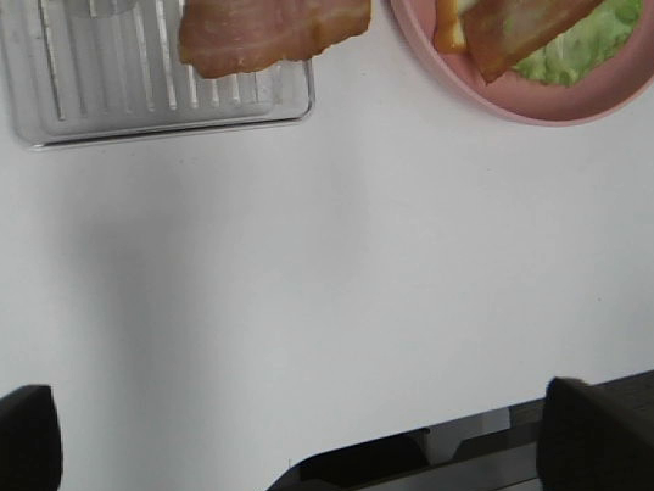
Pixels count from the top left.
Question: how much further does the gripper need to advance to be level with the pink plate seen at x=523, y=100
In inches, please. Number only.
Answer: 10

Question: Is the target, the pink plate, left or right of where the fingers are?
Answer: right

